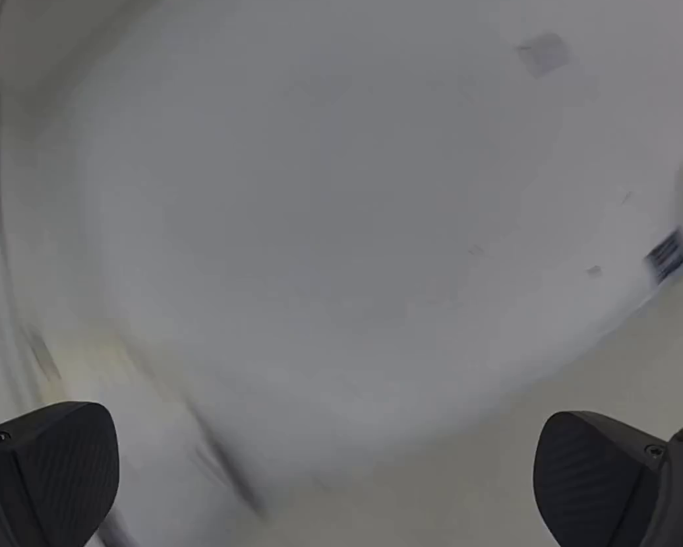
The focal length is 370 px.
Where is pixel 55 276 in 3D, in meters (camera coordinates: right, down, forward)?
(-1.781, 0.066, 1.890)

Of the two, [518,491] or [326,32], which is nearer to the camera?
[518,491]

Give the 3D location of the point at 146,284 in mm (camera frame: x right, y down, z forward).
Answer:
(-950, 71, 1672)

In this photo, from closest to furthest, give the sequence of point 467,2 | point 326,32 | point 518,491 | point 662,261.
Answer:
point 518,491 → point 662,261 → point 467,2 → point 326,32

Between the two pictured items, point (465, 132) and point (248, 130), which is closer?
point (465, 132)

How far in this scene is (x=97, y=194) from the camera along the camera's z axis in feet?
5.967

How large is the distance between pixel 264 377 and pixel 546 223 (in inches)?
47.73

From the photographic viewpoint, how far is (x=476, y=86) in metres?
1.231

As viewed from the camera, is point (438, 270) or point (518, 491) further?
point (438, 270)

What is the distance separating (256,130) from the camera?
149.7 centimetres

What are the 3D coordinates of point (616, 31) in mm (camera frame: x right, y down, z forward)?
(1158, -960, 1045)

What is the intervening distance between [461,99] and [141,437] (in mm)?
1673

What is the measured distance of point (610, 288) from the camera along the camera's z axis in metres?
1.080

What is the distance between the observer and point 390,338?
4.317 ft

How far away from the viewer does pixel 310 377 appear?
1.406 meters

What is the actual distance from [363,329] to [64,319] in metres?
1.799

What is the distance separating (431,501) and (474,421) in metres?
0.403

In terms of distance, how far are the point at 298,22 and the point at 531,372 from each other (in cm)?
173.8

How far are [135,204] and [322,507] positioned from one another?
162.3cm

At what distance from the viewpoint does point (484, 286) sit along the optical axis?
1222 mm

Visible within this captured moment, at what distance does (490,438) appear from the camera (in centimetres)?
90.3

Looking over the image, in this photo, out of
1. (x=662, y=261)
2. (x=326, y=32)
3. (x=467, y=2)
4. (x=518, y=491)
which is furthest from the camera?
(x=326, y=32)

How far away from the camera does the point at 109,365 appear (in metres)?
1.337
